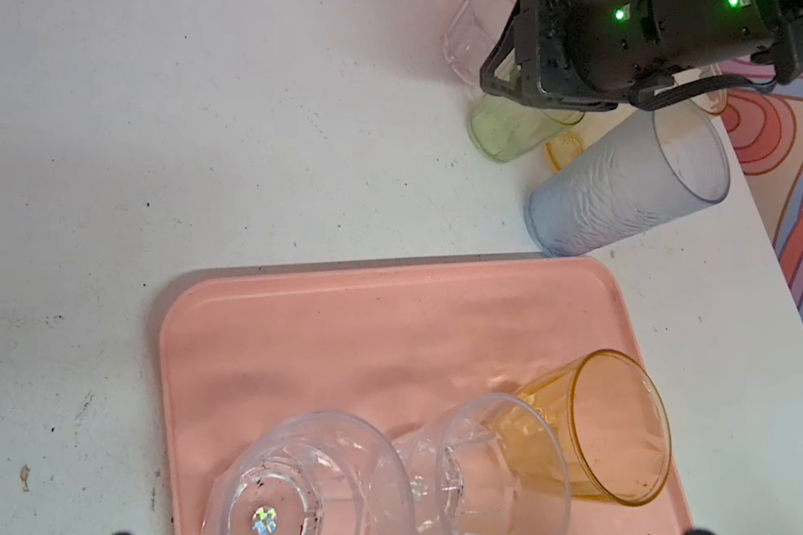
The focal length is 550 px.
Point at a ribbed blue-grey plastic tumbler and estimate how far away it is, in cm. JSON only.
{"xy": [653, 172], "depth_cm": 36.8}
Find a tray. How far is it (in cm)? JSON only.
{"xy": [385, 346], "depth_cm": 36.3}
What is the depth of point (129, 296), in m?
0.30
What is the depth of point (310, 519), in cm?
29.9
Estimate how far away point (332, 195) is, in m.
0.39
